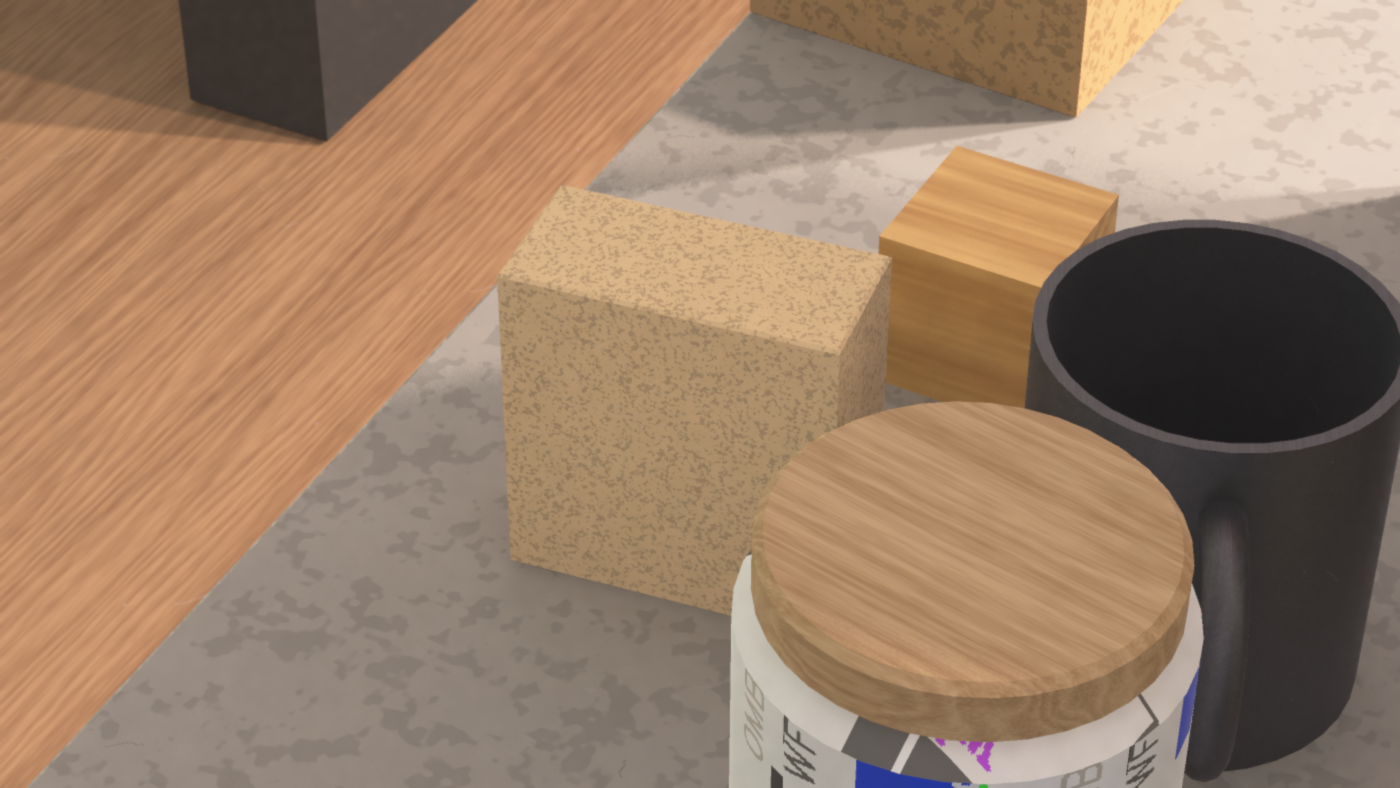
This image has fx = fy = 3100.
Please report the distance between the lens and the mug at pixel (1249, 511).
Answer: 639 millimeters
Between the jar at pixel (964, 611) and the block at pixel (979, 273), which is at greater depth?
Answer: The block
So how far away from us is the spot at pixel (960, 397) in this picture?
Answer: 785 millimeters
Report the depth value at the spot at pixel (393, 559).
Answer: 742 millimeters
